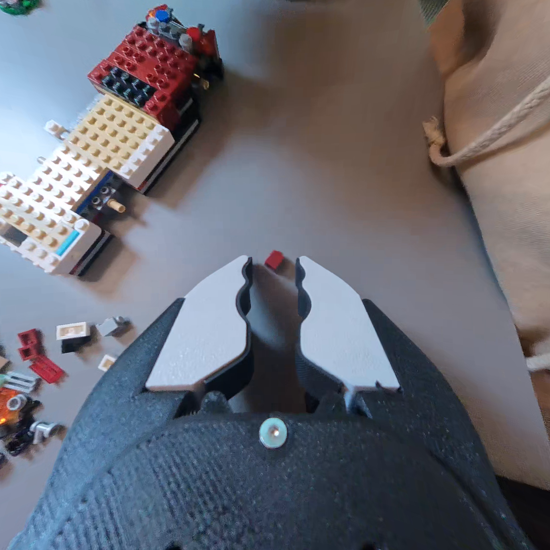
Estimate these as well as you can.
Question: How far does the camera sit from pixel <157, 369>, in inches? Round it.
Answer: Approx. 3 inches

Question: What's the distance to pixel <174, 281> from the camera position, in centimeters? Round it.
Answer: Approx. 15 centimeters

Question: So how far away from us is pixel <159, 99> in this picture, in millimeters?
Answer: Approx. 138 millimeters

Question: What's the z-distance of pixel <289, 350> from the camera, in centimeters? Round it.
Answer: Approx. 14 centimeters

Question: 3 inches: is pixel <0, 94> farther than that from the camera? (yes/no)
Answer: Yes

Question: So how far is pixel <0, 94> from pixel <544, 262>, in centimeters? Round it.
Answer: Approx. 37 centimeters

